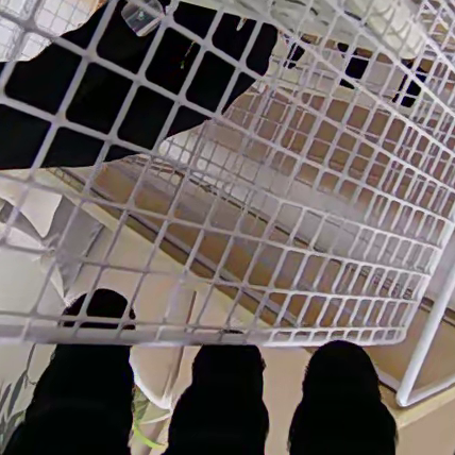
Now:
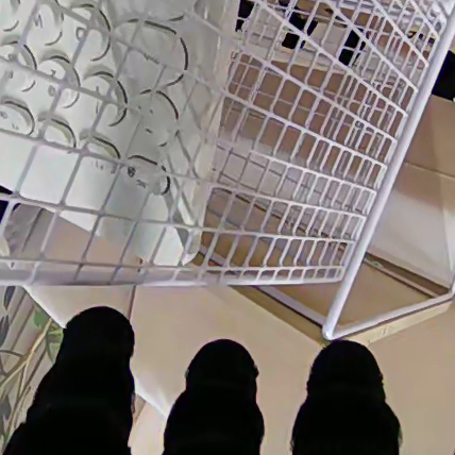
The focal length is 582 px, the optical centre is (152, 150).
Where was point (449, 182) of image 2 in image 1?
out of view
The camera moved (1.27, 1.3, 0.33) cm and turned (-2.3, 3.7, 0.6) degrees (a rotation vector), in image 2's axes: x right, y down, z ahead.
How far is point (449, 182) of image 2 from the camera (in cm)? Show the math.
In image 1: out of view, so can't triangulate
Depth by eye ≈ 41.5 cm
